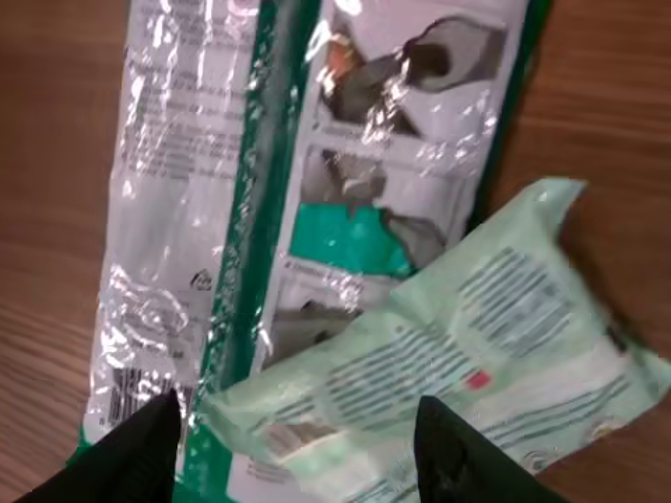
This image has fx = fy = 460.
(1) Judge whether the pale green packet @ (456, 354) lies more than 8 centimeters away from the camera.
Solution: Yes
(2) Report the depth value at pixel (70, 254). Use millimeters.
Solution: About 192 millimeters
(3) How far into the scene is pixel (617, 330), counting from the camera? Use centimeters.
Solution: About 14.5 centimeters
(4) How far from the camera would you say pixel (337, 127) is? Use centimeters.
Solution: About 15.1 centimeters
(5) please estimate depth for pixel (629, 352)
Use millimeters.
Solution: About 136 millimeters
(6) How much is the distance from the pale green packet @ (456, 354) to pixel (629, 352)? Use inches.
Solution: About 2.0 inches
